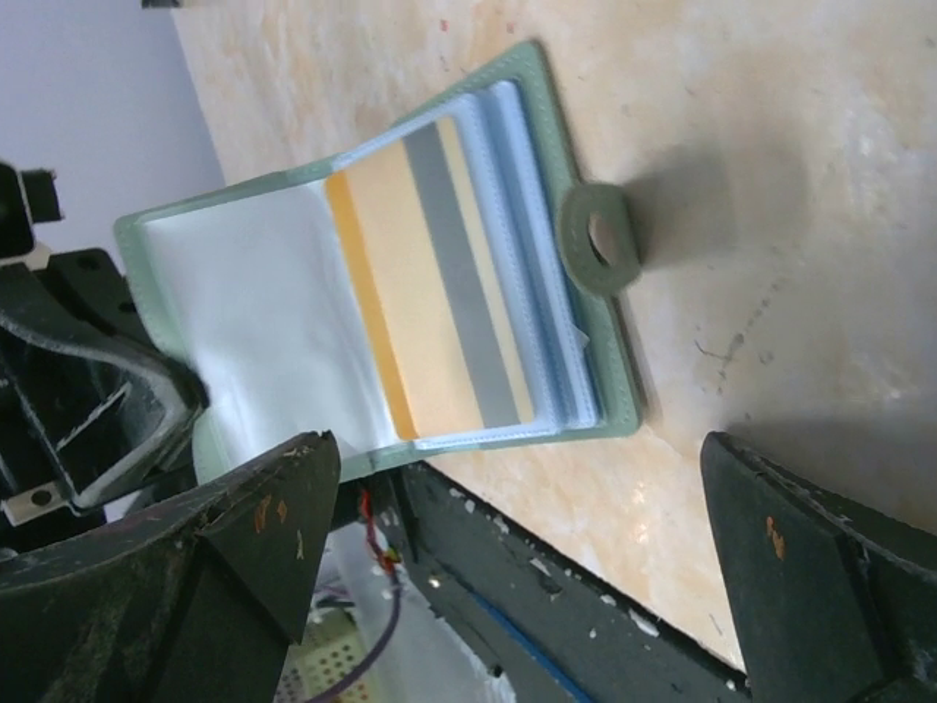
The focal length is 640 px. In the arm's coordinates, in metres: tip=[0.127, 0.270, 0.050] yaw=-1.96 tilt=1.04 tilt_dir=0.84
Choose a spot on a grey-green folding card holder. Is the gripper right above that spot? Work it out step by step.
Grey-green folding card holder: pixel (589, 204)
Going straight down, the gripper lands at: (619, 401)
Offset right in the image ≈ -0.013 m
Offset up in the image ≈ 0.049 m
Image right, in the arm's axes = (cos(yaw), sin(yaw)) = (cos(-1.96), sin(-1.96)) = (-0.379, -0.925)
Image up, in the arm's axes = (-sin(yaw), cos(yaw)) = (0.925, -0.379)
Move = offset right × image right + offset up × image up = -0.013 × (-0.379, -0.925) + 0.049 × (0.925, -0.379) = (0.050, -0.007) m
Target = tip + move = (0.127, 0.270) + (0.050, -0.007) = (0.177, 0.263) m
Distance to move = √(0.050² + (-0.007)²) = 0.050 m
Lined up (within 0.02 m)? 0.050 ≥ 0.02, so no
